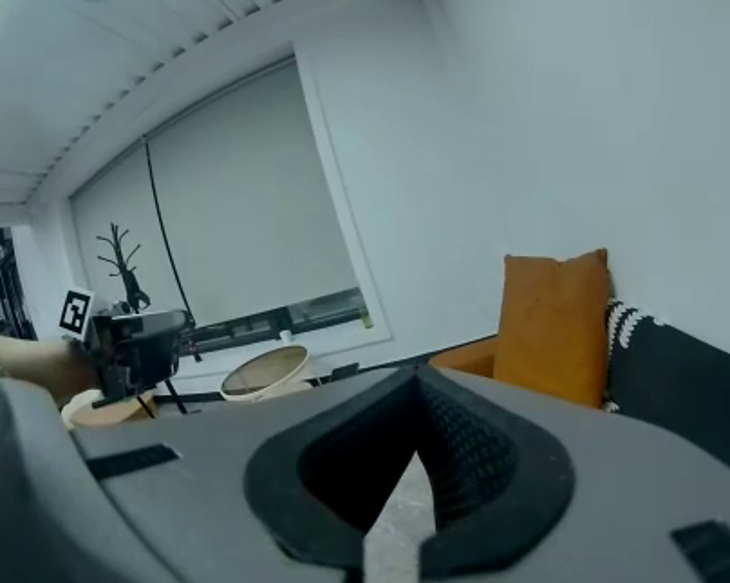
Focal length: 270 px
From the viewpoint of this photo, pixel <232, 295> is 2.24 metres away.
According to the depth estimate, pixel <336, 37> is 1.33 metres from the camera.
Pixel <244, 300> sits 2.23 metres from the camera.
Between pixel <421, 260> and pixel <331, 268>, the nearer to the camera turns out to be pixel <421, 260>.
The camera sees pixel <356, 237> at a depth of 1.72 metres.
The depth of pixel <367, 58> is 1.34 metres.
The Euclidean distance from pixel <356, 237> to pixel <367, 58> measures 1.16 metres.
